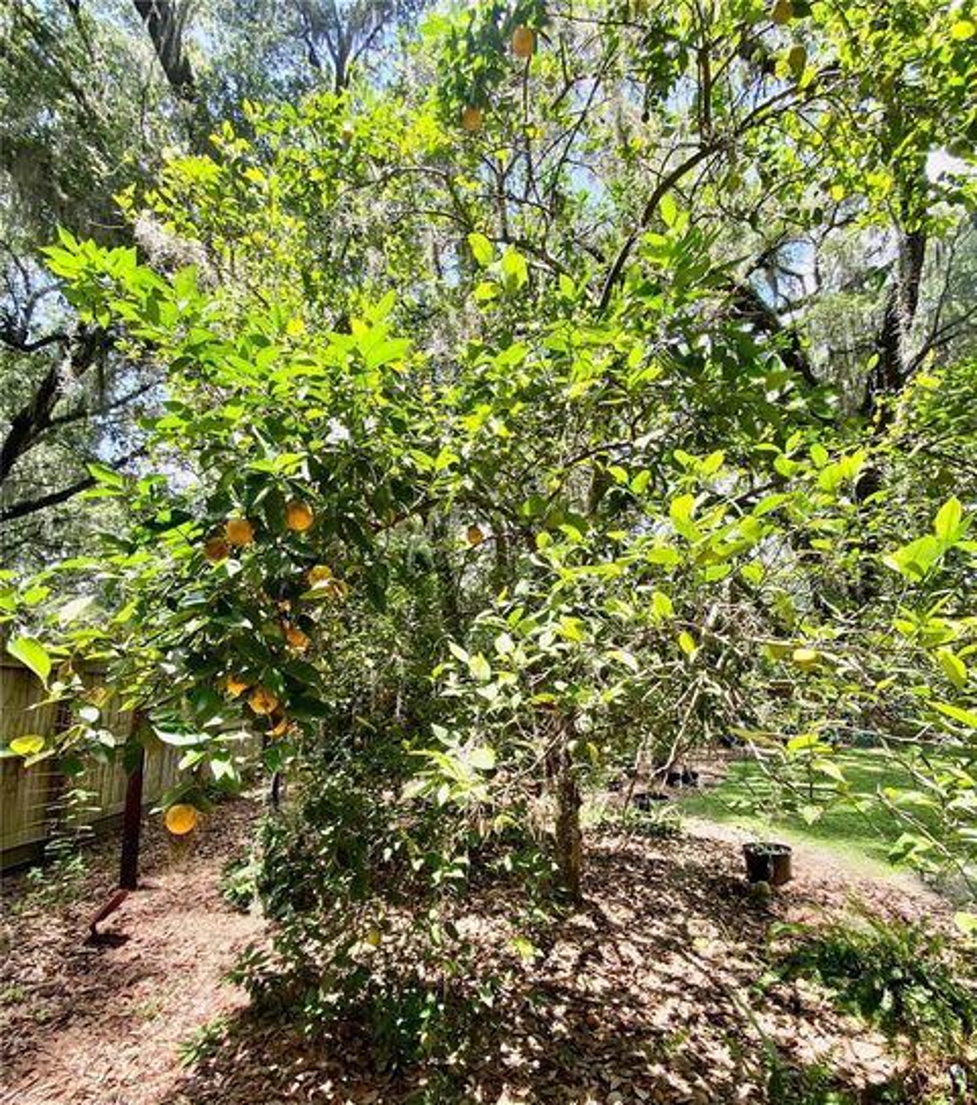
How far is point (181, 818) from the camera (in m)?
1.331
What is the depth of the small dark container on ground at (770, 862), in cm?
411.3
